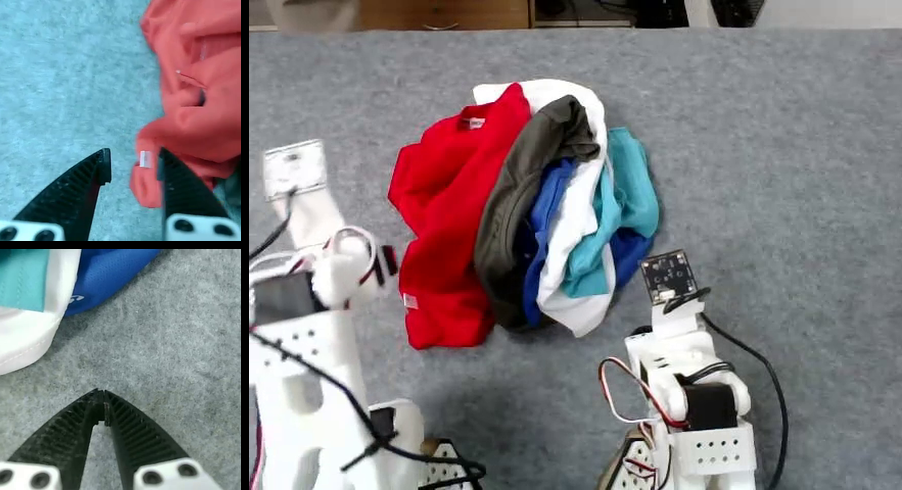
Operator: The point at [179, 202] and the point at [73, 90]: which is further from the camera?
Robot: point at [73, 90]
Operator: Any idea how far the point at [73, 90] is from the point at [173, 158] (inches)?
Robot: 6
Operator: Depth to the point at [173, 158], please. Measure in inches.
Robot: 5
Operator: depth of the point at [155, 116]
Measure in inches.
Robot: 9
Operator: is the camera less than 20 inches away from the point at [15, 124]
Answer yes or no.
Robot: yes
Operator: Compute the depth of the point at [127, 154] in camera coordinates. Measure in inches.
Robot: 9
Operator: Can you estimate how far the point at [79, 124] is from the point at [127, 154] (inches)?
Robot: 2
